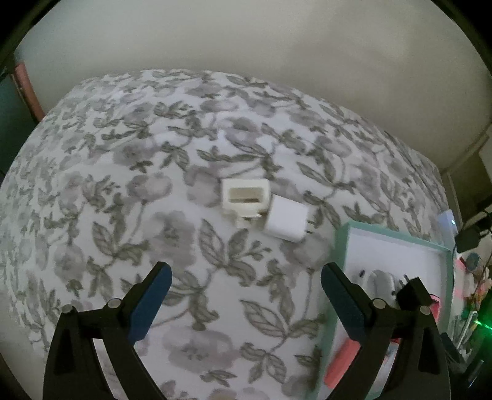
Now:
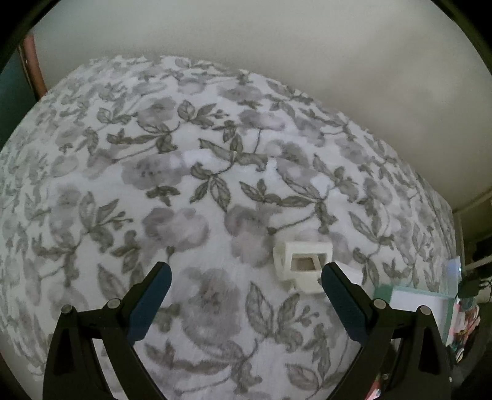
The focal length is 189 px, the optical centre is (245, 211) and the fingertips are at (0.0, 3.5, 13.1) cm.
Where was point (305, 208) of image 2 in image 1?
[251, 161]
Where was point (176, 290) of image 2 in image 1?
[146, 230]
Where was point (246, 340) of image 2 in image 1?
[200, 270]
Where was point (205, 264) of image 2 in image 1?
[168, 208]
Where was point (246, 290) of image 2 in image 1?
[199, 225]
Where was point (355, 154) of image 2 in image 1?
[306, 119]
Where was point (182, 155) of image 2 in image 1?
[154, 138]
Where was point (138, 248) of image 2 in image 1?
[122, 205]
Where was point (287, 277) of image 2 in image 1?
[226, 207]
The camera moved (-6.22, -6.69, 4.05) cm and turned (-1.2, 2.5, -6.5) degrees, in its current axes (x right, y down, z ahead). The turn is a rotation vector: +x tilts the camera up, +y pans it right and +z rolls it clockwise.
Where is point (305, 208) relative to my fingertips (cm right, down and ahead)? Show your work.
Same point in image 1: (251, 161)
Lens distortion: small
Corrected for the turn = (251, 161) rotated by (1.2, -2.5, 6.5) degrees = (249, 157)
Disparity in x = 249 - 305 = -56 px
Pixels from centre = 249 - 245 = 4 px
Depth = (focal length * move right - pixels from centre * move ahead) / disparity = (189 * (-6.22) - 4 * 4.05) / (-56) = (-1175.58 - 16.2) / (-56) = -1191.78 / (-56) = 21.3 cm
Right of the camera: about 7.1 cm
Down from the camera: about -0.3 cm
Offset = (right, down, depth) - fingertips = (7.1, -0.3, 21.3) - (0.0, 3.5, 13.1) = (7.1, -3.8, 8.2) cm
If I closed now, would that point be between the fingertips? no
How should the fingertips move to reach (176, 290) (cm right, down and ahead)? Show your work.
Same point in image 1: (146, 230)
Lens distortion: too large to triangulate
Depth by eye: about 15.2 cm
Right of the camera: about -6.2 cm
Down from the camera: about 7.1 cm
Offset = (right, down, depth) - fingertips = (-6.2, 7.1, 15.2) - (0.0, 3.5, 13.1) = (-6.2, 3.6, 2.1) cm
If I closed now, would that point be between the fingertips? no
